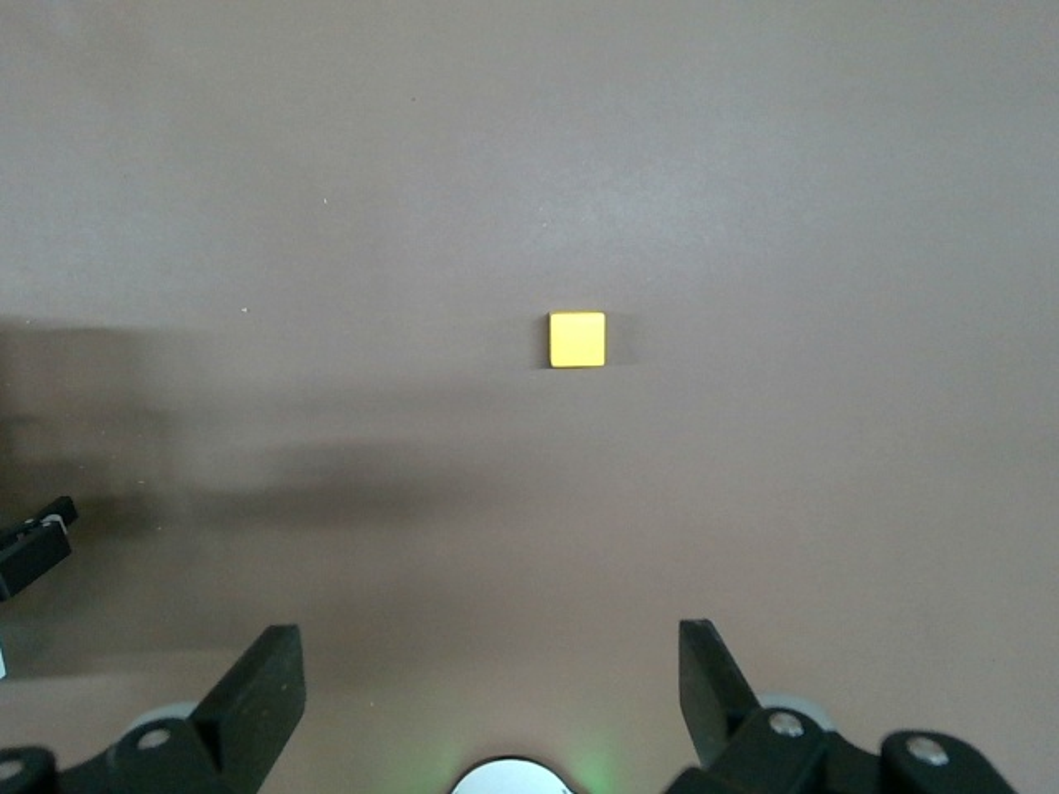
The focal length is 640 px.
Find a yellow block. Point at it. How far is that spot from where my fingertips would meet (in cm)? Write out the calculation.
Where the fingertips would meet: at (491, 632), depth ≈ 16.4 cm
Yellow block: at (579, 331), depth ≈ 63.0 cm
Ahead = object depth - fingertip depth = 63.0 - 16.4 = 46.6 cm
Right of the fingertips ≈ 5.6 cm
Down from the fingertips ≈ -12.6 cm
Distance = √(ahead² + right² + down²) = √(46.6² + 5.6² + (-12.6)²) = 48.6 cm
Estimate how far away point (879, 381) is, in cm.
66.2
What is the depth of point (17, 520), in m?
0.69
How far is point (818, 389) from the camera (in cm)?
66.4
